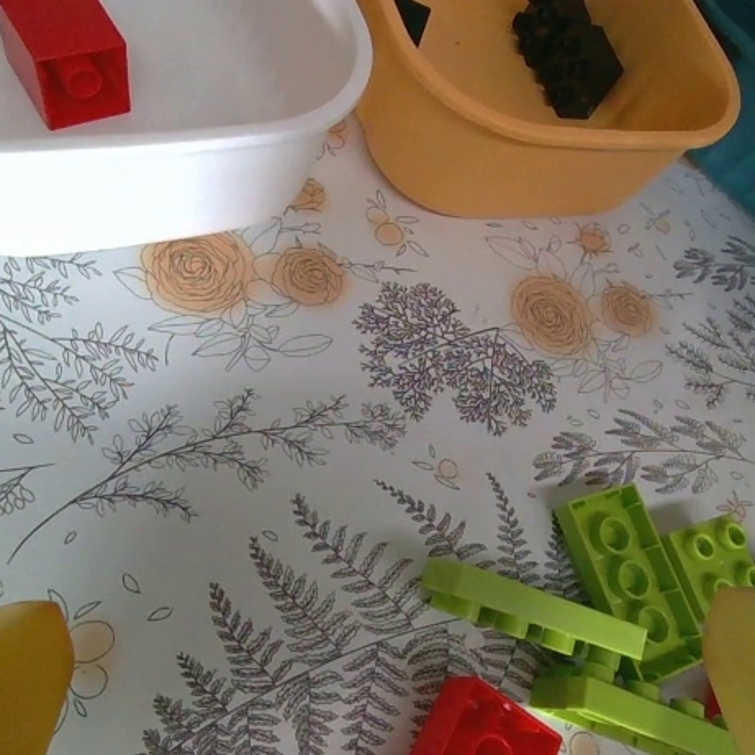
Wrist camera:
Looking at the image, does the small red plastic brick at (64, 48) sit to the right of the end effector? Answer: No.
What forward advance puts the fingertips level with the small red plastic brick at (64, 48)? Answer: 17.2 cm.
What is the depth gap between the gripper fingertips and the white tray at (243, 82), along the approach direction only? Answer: 23.2 cm.
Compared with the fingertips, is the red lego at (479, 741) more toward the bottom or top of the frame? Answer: Bottom.
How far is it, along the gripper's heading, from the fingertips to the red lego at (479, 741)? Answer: 4.6 cm.
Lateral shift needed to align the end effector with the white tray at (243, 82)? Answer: 5.9 cm left.
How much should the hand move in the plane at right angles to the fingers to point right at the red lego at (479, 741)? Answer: 2.7 cm right / 9.0 cm down.
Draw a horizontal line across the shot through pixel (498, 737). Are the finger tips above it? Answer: Yes.
